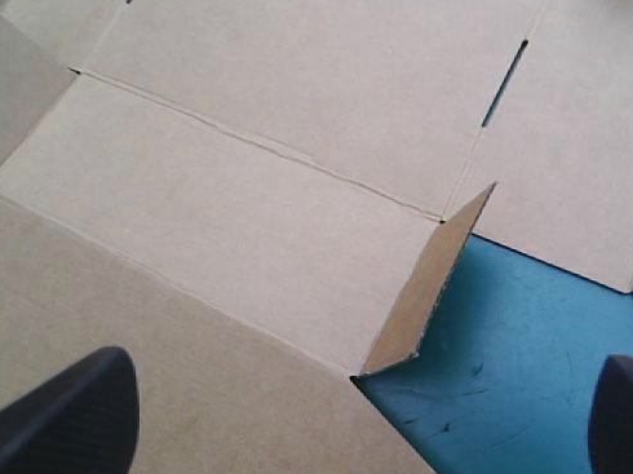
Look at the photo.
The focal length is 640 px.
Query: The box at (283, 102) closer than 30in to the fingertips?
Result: yes
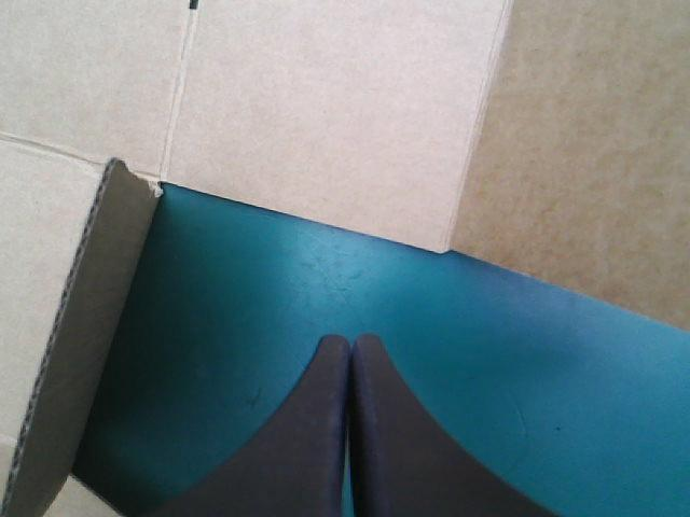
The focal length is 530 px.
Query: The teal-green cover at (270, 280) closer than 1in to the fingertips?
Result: no
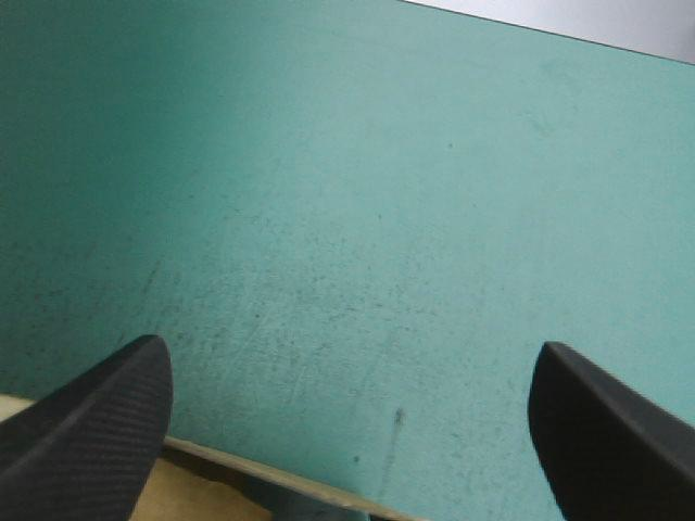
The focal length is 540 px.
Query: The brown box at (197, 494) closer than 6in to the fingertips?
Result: no
